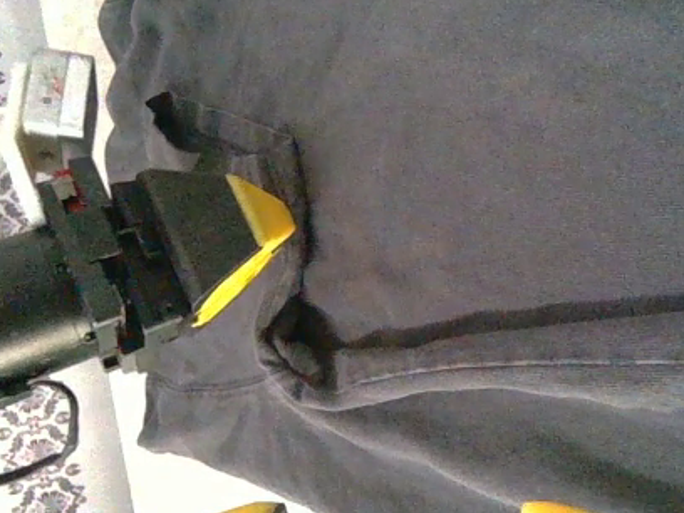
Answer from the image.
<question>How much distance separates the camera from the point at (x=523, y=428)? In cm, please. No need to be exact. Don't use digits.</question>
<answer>twenty-three centimetres</answer>
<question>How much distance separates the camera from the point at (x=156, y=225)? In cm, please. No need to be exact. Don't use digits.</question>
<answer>twenty-seven centimetres</answer>
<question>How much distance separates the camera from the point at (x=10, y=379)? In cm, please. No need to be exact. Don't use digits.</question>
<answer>twenty-six centimetres</answer>
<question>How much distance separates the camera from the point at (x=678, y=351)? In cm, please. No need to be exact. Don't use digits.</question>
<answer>eighteen centimetres</answer>
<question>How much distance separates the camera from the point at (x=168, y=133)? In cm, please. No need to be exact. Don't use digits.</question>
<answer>forty-one centimetres</answer>
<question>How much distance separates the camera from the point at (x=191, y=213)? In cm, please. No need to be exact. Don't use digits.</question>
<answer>twenty-seven centimetres</answer>
